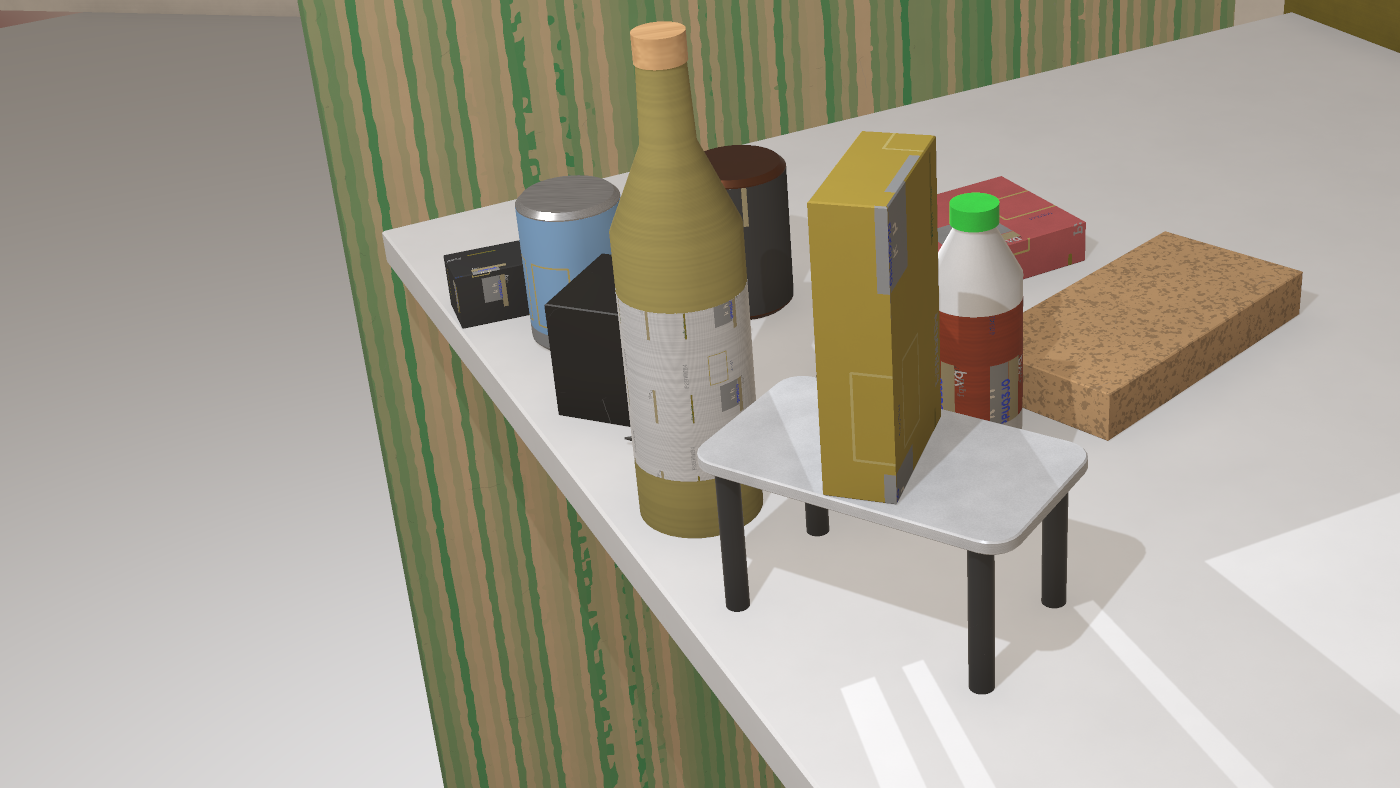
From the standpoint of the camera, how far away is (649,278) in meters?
1.044

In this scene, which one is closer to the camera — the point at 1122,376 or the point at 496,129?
the point at 1122,376

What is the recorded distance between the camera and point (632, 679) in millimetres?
2021

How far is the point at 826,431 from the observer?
0.951 meters

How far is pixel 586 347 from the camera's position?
122.9cm

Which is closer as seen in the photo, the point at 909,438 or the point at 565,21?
the point at 909,438

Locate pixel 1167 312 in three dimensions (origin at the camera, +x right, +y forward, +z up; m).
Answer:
(0.311, 1.256, 0.054)

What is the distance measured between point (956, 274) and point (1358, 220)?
459mm

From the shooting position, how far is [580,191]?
1320mm

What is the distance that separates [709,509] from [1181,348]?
333mm

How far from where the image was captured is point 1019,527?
0.931 metres

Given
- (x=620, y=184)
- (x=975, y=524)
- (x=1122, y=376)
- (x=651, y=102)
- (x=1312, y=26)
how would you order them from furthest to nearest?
(x=1312, y=26) > (x=620, y=184) > (x=1122, y=376) > (x=651, y=102) > (x=975, y=524)

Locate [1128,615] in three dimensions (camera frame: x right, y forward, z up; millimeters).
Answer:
(233, 1024, -120)

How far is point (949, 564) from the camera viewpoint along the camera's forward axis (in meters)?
1.080

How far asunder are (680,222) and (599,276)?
0.763ft

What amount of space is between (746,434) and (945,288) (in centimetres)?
18.8

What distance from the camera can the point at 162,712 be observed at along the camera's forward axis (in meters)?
2.489

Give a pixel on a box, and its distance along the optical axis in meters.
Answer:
(1148, 330), 1.236 meters
